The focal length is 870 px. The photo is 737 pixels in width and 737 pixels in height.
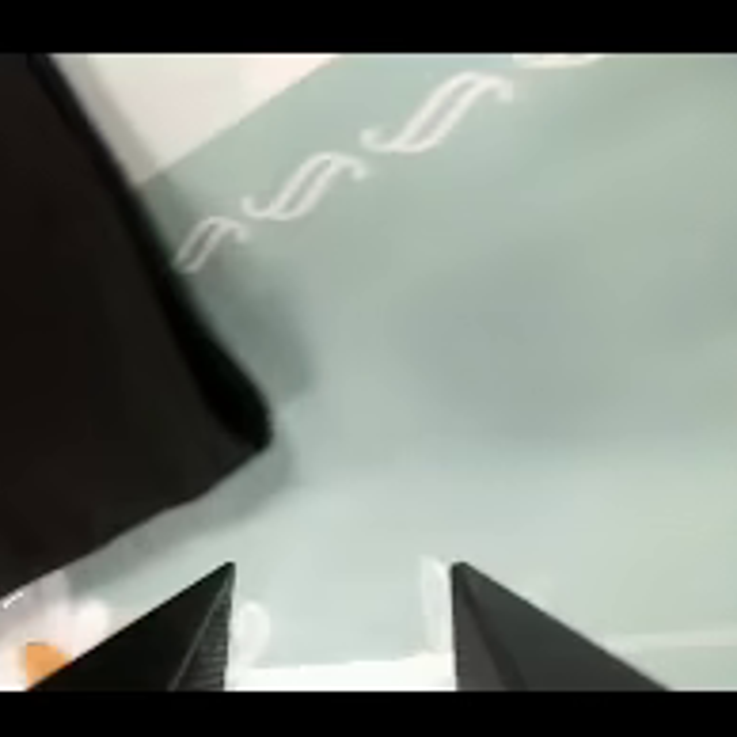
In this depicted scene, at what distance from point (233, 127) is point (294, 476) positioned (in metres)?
0.09

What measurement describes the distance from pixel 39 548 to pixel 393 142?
17.2cm

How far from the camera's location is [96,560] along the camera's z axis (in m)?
0.28

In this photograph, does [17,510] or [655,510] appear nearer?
[655,510]

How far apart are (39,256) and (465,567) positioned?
131 millimetres

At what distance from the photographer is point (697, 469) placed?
172 mm

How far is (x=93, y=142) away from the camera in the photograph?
21.1 centimetres

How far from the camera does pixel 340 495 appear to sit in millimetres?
219

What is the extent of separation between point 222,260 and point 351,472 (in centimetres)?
6.1

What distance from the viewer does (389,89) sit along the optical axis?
177 mm

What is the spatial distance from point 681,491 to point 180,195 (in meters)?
0.13

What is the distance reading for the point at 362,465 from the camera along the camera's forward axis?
21.2cm

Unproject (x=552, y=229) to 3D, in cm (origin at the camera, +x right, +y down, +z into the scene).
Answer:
(3.5, -2.7, 17.1)

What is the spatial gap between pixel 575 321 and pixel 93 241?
0.12 metres

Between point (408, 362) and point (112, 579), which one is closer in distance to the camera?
point (408, 362)

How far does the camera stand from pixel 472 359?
188 millimetres

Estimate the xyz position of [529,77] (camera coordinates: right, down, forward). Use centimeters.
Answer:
(2.9, -5.3, 16.3)

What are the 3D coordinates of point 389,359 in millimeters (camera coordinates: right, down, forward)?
(5, -2, 199)

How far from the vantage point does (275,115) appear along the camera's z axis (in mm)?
195

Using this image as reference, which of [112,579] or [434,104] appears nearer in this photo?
[434,104]

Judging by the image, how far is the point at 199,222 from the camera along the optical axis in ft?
0.70
